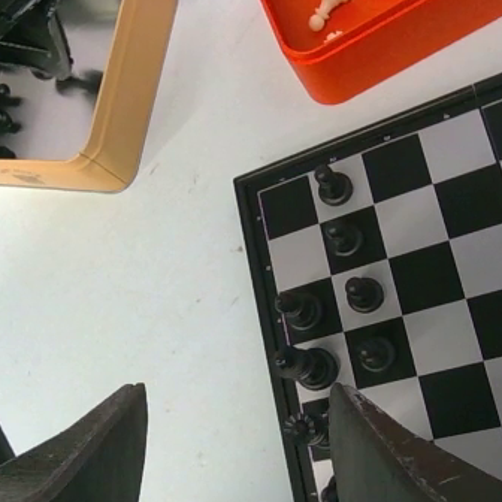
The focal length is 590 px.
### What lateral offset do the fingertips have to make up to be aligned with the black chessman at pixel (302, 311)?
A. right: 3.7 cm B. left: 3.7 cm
A

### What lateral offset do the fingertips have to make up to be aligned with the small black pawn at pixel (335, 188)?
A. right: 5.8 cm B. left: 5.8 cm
A

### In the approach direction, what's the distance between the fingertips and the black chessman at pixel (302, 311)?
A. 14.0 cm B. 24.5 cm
A

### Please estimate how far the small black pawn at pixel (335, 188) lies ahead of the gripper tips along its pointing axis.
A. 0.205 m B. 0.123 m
A

